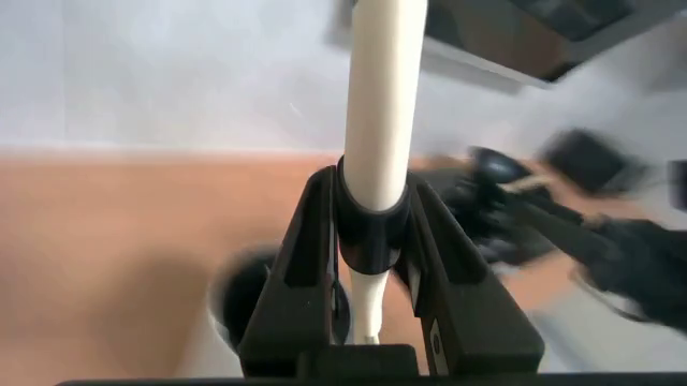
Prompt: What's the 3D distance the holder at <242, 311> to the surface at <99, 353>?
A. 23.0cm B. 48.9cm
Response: A. 23.0cm

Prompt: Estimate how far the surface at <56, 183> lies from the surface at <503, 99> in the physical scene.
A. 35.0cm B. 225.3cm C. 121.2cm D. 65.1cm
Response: C. 121.2cm

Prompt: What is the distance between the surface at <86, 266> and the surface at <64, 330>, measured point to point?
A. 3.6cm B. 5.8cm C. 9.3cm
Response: C. 9.3cm

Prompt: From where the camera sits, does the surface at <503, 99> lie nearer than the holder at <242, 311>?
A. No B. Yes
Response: A. No

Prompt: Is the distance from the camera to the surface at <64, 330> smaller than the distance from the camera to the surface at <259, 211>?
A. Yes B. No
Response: A. Yes

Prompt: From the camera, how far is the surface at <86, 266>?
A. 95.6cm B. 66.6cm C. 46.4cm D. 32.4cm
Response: C. 46.4cm

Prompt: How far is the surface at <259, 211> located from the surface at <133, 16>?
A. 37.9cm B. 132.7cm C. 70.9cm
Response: A. 37.9cm

